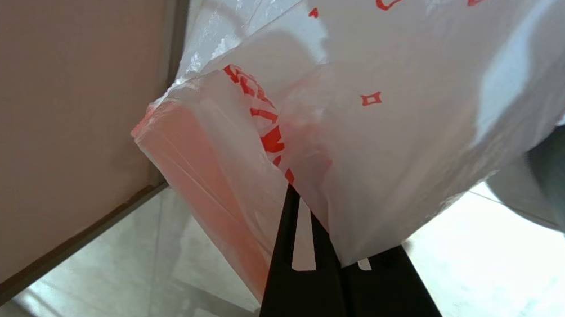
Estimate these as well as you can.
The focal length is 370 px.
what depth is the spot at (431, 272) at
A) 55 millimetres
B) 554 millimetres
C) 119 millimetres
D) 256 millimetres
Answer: B) 554 millimetres
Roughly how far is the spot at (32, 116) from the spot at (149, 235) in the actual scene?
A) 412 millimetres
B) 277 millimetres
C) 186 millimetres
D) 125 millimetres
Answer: A) 412 millimetres
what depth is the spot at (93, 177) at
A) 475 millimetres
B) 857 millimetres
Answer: A) 475 millimetres
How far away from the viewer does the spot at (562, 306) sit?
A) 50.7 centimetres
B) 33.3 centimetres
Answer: A) 50.7 centimetres
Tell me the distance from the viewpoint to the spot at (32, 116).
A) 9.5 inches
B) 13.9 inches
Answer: B) 13.9 inches
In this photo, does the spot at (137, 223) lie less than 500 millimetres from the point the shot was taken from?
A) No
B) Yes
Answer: A) No
